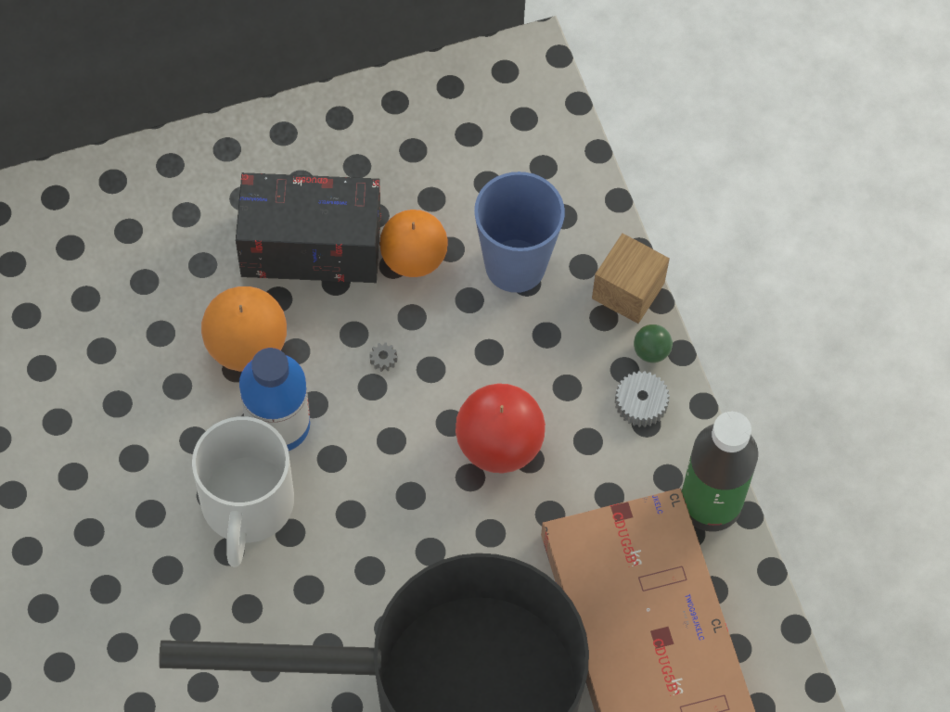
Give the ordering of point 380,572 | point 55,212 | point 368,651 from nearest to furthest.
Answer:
point 368,651, point 380,572, point 55,212

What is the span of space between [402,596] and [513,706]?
0.138 m

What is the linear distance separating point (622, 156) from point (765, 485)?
493 mm

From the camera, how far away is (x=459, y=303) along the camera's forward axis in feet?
6.988

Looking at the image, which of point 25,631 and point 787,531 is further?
point 787,531

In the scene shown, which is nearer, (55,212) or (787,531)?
(55,212)

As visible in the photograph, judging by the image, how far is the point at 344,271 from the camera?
2.117 meters

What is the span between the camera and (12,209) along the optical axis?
216.1 centimetres

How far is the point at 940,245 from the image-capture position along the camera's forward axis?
10.194ft

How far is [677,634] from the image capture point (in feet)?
6.468

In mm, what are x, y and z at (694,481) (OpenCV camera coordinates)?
(180, 103, 1975)

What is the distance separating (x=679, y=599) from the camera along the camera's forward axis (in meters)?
1.984

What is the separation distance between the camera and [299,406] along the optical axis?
6.575 ft

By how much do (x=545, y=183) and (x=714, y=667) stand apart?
1.436 ft

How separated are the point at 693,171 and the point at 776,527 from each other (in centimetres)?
50.4

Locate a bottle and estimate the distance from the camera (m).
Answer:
[276,394], 1.980 m

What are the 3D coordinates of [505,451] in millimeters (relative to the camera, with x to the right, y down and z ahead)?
(25, 80, 2009)

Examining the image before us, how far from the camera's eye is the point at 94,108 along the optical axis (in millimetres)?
2334
